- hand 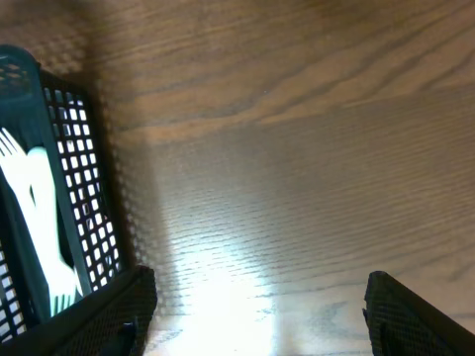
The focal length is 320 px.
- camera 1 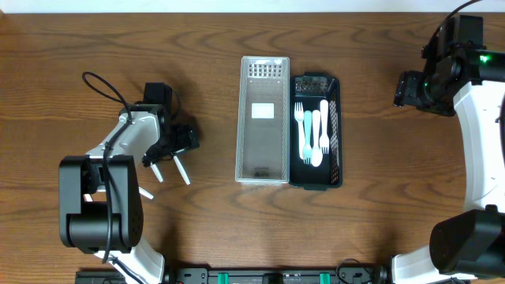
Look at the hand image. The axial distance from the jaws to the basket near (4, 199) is 18.5cm.
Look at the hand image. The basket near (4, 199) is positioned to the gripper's left.
